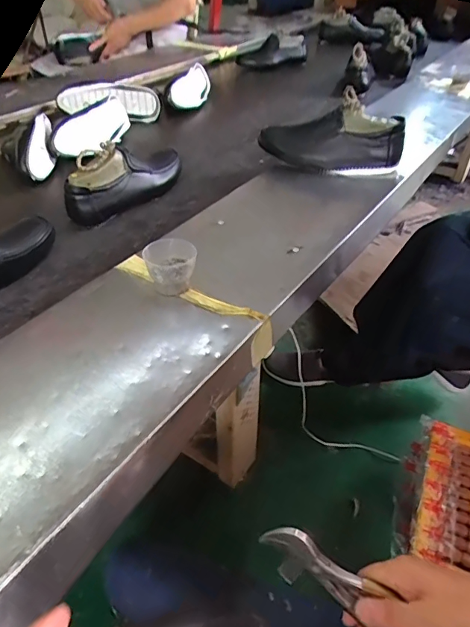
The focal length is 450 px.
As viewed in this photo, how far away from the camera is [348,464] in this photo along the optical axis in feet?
3.618

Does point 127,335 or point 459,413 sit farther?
point 459,413

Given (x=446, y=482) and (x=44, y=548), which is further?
(x=446, y=482)

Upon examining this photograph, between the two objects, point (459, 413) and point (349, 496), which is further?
point (459, 413)

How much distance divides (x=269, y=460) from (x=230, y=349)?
0.692m

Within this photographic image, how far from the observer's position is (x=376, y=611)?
0.376 m

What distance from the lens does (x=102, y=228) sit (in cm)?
74.4

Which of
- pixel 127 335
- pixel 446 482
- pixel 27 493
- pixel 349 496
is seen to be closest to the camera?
pixel 27 493

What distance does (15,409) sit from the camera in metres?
0.433

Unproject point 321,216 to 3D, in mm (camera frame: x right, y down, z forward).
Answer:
(144, -161, 758)

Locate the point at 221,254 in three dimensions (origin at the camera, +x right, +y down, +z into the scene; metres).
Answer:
(-0.021, -0.094, 0.725)

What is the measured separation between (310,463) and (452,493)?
51.7cm

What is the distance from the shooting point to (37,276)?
646 mm

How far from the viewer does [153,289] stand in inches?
22.48

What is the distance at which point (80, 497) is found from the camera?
0.366 m

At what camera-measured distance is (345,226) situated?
755 millimetres

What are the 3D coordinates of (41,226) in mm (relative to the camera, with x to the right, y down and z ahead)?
(-279, -125, 654)

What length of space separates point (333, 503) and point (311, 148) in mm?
782

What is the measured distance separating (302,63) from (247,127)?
70.0 centimetres

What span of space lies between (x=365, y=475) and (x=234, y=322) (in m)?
0.748

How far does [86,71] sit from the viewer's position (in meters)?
1.617

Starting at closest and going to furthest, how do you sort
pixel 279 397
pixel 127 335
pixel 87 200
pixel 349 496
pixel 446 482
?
pixel 127 335 → pixel 446 482 → pixel 87 200 → pixel 349 496 → pixel 279 397

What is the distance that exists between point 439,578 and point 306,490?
71.7 cm
